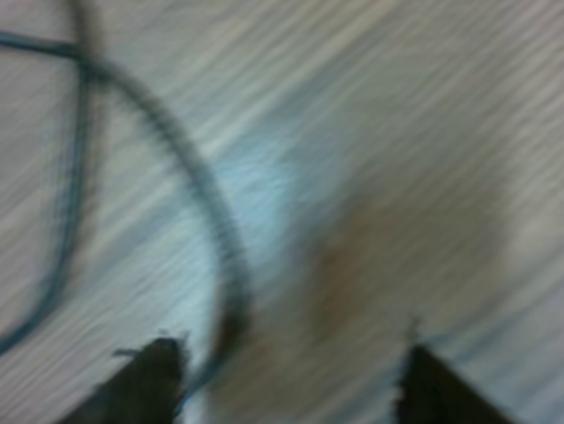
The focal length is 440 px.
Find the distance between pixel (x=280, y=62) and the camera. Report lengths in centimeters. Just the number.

13.7

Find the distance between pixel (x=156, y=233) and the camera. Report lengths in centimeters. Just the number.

14.1

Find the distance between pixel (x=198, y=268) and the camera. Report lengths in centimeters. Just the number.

13.9

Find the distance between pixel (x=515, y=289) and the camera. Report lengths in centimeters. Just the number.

12.8

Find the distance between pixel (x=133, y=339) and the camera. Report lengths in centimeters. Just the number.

14.1

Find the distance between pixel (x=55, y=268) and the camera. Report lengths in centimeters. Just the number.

14.5

